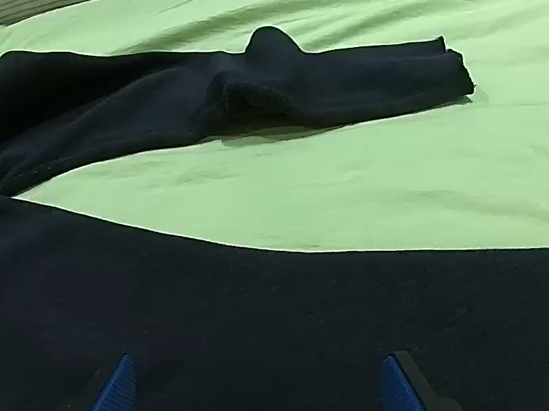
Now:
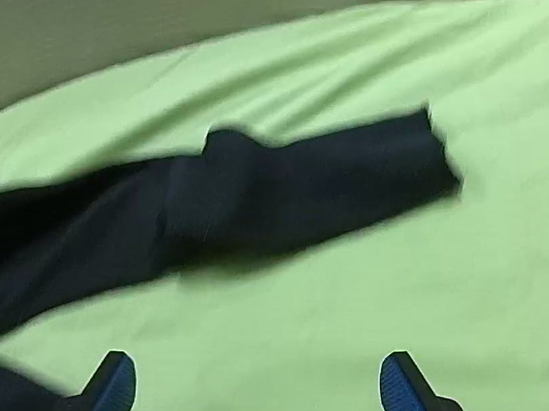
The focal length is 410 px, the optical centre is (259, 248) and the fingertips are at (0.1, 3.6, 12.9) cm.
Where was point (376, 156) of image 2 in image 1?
[404, 64]
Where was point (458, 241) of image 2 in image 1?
[471, 129]
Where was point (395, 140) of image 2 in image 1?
[419, 56]
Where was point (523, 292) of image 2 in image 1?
[527, 166]
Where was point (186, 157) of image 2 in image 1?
[226, 53]
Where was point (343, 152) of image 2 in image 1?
[373, 60]
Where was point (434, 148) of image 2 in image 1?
[455, 60]
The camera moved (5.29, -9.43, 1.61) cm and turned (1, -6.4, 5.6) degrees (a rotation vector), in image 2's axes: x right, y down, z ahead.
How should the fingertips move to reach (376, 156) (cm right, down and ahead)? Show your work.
Match in image 1: (404, 64)
Lens distortion: too large to triangulate
Depth by eye ≈ 29.1 cm
Right of the camera ≈ 8.7 cm
Down from the camera ≈ -6.9 cm
From the fingertips = (right, down, depth) − fingertips = (8.7, -6.9, 29.1) − (0.1, 3.6, 12.9) = (8.6, -10.5, 16.2) cm
Between the fingers? no
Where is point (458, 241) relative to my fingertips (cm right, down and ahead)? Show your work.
Match in image 1: (471, 129)
Lens distortion: too large to triangulate
Depth by eye ≈ 24.2 cm
Right of the camera ≈ 12.8 cm
Down from the camera ≈ -0.4 cm
From the fingertips = (right, down, depth) − fingertips = (12.8, -0.4, 24.2) − (0.1, 3.6, 12.9) = (12.7, -4.0, 11.3) cm
Between the fingers? no
